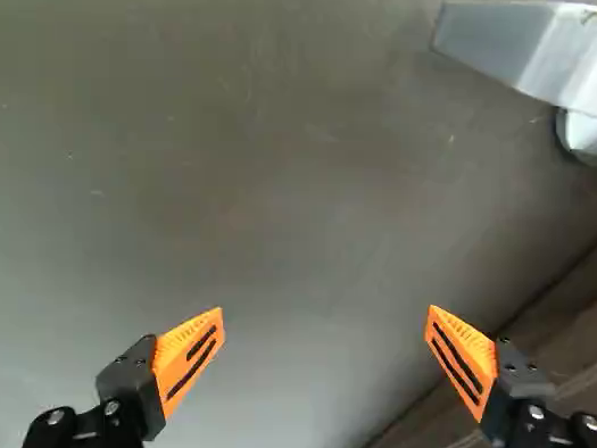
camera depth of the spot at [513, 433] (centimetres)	8.3
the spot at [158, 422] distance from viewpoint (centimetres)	11.4
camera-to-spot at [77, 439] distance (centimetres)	9.7
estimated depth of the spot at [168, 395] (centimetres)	12.4
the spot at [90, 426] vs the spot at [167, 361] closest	spot at [90, 426]
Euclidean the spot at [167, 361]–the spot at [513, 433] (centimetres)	14.4
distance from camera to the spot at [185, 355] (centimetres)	13.9
